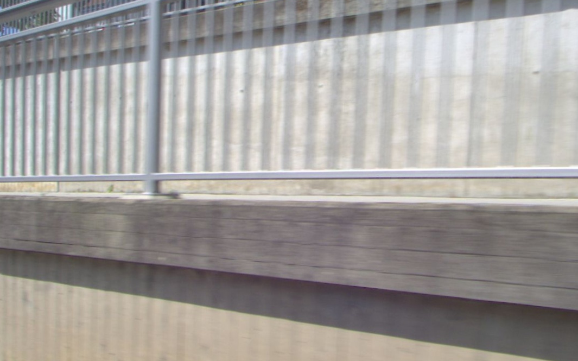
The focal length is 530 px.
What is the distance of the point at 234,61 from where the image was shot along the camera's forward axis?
286 cm

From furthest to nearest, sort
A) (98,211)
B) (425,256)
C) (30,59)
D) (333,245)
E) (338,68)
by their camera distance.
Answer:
(30,59), (98,211), (338,68), (333,245), (425,256)

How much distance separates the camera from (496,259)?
6.20ft

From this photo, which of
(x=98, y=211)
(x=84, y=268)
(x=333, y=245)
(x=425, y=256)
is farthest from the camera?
(x=84, y=268)

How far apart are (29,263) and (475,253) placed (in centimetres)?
307

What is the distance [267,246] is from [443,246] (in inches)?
33.0

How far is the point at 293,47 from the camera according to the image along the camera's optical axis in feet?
8.51

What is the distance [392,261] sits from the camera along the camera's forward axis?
2.12 metres

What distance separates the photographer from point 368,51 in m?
2.40

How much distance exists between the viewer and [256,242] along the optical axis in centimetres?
251

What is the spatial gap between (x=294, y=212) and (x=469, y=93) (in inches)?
152

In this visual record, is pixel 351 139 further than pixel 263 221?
Yes

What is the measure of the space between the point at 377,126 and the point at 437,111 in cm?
72

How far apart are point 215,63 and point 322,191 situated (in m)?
3.84

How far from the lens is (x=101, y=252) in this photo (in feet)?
10.2

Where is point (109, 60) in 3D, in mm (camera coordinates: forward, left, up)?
(3345, 1089, 700)

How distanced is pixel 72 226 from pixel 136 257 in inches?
24.3

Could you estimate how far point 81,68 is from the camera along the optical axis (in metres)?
3.52

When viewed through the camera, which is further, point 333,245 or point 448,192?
point 448,192

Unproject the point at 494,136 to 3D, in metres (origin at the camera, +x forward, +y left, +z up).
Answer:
(5.46, -2.13, 0.44)

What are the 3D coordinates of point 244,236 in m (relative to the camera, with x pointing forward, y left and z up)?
(2.55, 0.21, -0.26)

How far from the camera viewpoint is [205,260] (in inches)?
105

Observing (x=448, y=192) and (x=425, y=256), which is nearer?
(x=425, y=256)
